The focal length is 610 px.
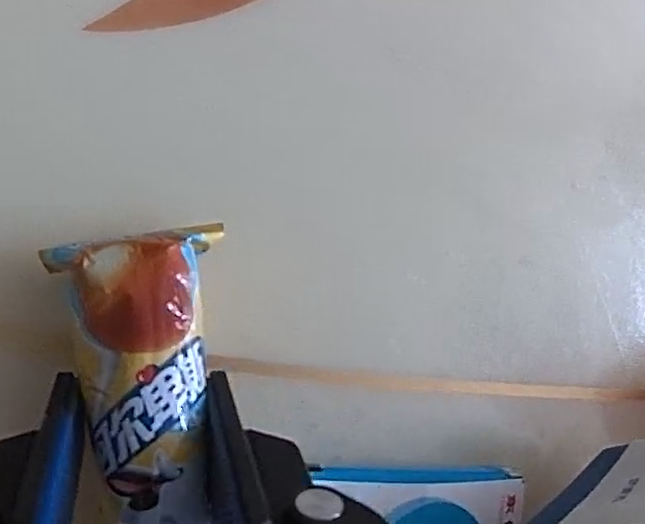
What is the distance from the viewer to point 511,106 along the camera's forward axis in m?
0.182

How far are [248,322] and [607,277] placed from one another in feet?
0.391

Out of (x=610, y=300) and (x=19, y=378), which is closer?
(x=19, y=378)

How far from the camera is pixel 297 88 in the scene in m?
0.156

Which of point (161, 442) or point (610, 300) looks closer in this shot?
point (161, 442)

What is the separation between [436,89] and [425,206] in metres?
0.037

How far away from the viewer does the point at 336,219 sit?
0.152 metres

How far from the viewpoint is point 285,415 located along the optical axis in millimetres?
138

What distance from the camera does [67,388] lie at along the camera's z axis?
0.104 meters

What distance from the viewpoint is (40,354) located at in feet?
0.397

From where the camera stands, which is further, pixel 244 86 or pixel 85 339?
pixel 244 86

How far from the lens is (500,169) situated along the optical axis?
0.174m

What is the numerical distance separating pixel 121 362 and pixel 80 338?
0.035 feet

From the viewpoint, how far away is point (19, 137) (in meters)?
0.129

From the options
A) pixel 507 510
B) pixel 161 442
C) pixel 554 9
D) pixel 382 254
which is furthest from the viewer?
pixel 554 9

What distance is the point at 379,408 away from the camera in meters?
0.146

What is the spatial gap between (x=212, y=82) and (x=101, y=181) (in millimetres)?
39

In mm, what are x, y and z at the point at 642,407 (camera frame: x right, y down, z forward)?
(110, 47, 179)

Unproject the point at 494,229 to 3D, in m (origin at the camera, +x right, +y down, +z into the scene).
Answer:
(0.050, -0.009, 0.169)

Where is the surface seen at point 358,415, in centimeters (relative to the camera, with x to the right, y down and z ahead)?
(1.0, 3.6, 14.4)

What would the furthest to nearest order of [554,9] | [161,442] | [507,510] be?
[554,9] → [507,510] → [161,442]

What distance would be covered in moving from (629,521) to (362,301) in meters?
0.083

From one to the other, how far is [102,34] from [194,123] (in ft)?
0.113
